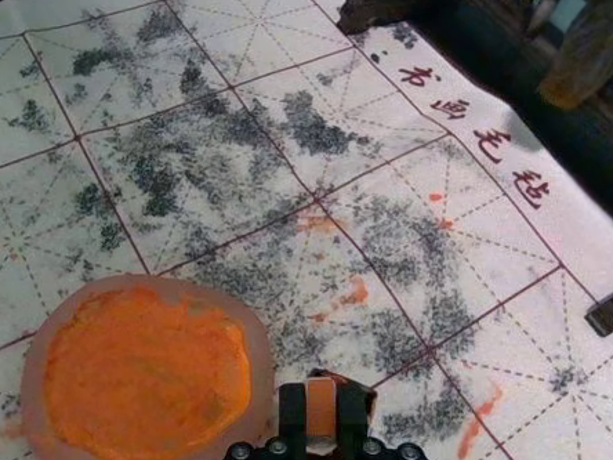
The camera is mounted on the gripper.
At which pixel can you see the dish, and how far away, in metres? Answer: (x=147, y=386), 0.21 m
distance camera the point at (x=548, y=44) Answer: Around 0.31 m.
